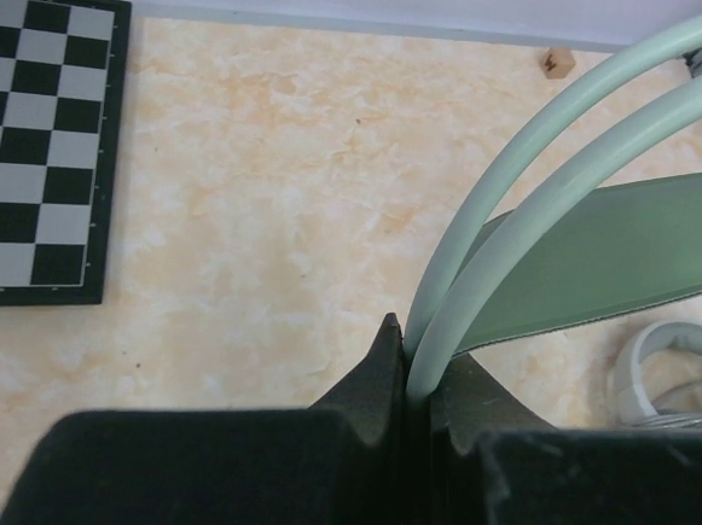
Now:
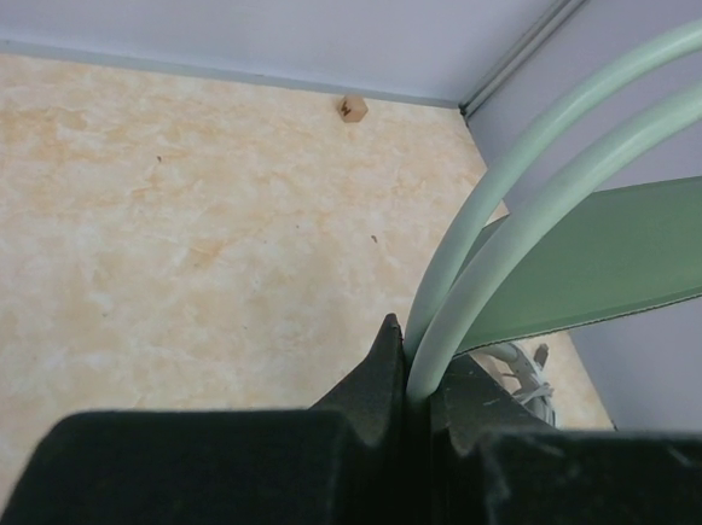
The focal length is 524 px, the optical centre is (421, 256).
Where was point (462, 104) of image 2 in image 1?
[688, 52]
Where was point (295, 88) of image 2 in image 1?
[496, 43]
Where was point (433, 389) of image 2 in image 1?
on the gripper
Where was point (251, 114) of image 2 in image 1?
[450, 72]
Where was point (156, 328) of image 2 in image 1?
[347, 293]
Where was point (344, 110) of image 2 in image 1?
[549, 65]
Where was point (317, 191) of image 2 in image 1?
hidden
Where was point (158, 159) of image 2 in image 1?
[358, 122]
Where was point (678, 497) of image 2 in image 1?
on the gripper
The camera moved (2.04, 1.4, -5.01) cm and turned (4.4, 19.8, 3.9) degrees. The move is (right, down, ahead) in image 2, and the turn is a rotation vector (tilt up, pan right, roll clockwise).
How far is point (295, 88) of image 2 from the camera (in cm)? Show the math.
Match in image 1: (496, 43)
Lens distortion: small
Without the rotation = (496, 43) rotated by (-4.4, -19.8, -3.9) degrees = (300, 88)
Shift in x = 300 - 295 = 5 px, too small to triangulate
Depth ≈ 76.8 cm
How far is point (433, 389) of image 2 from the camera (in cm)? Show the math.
Match in image 1: it moves with the camera, so can't triangulate
Depth ≈ 9.8 cm
